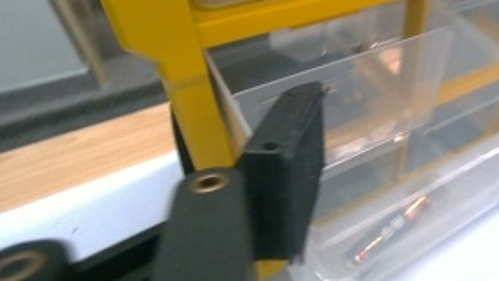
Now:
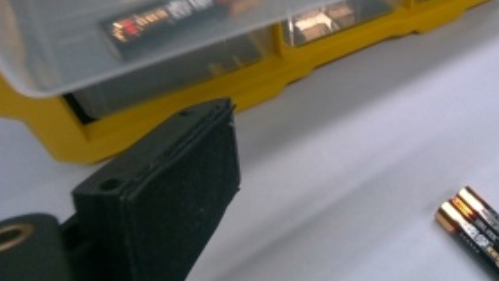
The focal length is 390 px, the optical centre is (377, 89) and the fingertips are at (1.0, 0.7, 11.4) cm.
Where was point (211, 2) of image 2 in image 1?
[404, 221]
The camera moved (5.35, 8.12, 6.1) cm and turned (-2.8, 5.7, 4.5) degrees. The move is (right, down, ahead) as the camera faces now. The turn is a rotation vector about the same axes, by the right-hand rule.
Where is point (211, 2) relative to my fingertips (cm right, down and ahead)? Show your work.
In image 1: (404, 221)
Lens distortion: small
Without the rotation = (404, 221) rotated by (2.8, -5.7, -4.5) degrees = (374, 199)
Disparity in y = 199 - 2 = 197 px
Pixels from centre = 199 - 89 = 110 px
Depth = (focal length × move down - pixels from centre × move ahead) / disparity = (390 × 8.12 - 110 × 6.1) / 197 = (3166.8 - 671) / 197 = 2495.8 / 197 = 12.7 cm
Right of the camera = (x - centre x) × depth / focal length = (211 - 377) × 12.7 / 390 = -5.4 cm
Down from the camera = (y - centre y) × depth / focal length = (2 - 89) × 12.7 / 390 = -2.8 cm
Offset = (right, down, depth) - fingertips = (-5.4, -2.8, 12.7) - (1.0, 0.7, 11.4) = (-6.4, -3.5, 1.3) cm
Would the fingertips close on that exact spot? no
